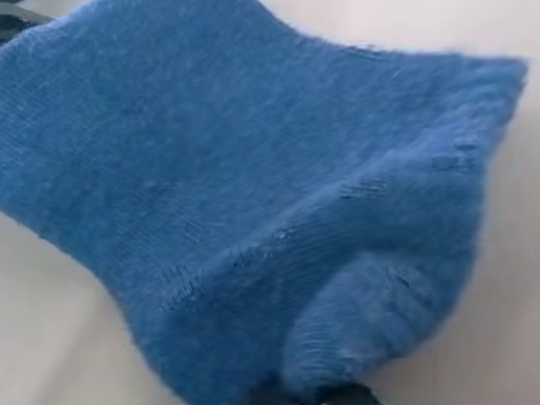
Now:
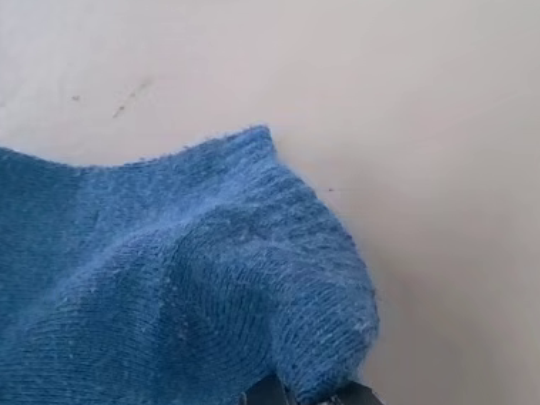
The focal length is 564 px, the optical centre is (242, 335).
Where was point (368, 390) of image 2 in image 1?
on the gripper
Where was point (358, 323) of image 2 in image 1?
moved
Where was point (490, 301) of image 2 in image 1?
out of view
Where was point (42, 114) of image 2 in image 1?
out of view
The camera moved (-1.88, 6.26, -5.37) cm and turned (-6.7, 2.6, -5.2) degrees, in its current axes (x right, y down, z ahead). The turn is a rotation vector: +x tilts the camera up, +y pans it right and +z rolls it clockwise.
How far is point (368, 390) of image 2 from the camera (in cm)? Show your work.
Same point in image 1: it moves with the camera, so can't triangulate
Estimated depth ≈ 8.2 cm
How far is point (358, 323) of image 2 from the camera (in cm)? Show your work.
Same point in image 1: it moved, so can't triangulate
Estimated depth ≈ 8.4 cm
